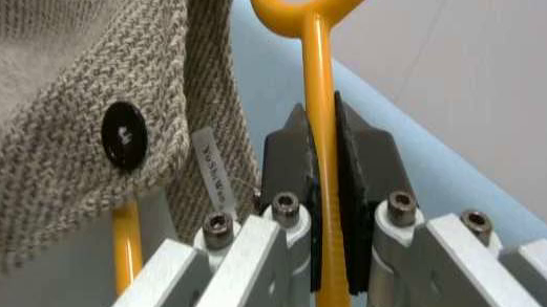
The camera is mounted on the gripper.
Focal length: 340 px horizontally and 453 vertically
> How wide is the dark button from the gripper's point of view (millimetres)?
17
